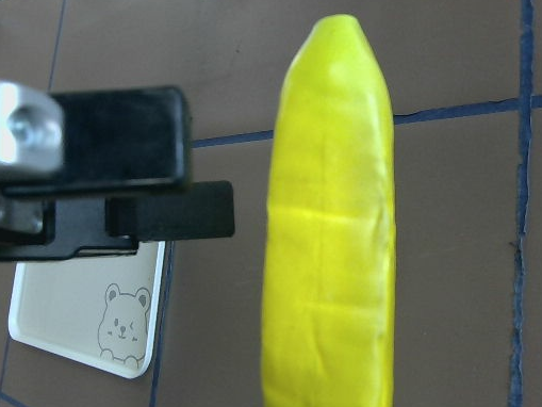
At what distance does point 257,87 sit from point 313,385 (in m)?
0.49

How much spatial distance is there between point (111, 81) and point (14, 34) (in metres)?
0.45

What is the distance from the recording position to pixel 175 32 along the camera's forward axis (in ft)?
2.26

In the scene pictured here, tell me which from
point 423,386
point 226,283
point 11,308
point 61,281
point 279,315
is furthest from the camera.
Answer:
point 11,308

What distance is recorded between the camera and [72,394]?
2.288 ft

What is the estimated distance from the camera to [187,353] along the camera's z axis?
0.56m

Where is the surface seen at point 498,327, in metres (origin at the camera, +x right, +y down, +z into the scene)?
(0.169, 0.092, 0.359)

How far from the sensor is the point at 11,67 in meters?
1.05

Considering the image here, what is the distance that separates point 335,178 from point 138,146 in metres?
0.04

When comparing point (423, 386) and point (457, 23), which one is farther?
point (457, 23)

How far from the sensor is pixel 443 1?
43.3 cm

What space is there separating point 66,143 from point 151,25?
27.22 inches

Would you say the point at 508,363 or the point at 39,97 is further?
the point at 508,363

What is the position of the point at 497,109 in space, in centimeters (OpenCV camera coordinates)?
(18.0, -7.5, 38.6)

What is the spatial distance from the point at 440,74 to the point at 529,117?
0.286 ft

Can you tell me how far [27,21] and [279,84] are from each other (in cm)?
75.0

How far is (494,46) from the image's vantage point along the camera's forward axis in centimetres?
39.7

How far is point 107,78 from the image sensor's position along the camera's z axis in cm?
78.6

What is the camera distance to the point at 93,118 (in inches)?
4.00

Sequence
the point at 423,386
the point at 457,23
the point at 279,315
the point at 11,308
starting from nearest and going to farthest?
1. the point at 279,315
2. the point at 423,386
3. the point at 457,23
4. the point at 11,308

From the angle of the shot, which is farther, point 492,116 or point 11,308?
point 11,308

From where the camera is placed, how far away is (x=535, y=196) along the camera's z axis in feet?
1.18

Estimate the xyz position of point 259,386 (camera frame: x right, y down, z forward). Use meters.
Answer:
(-0.012, 0.183, 0.492)
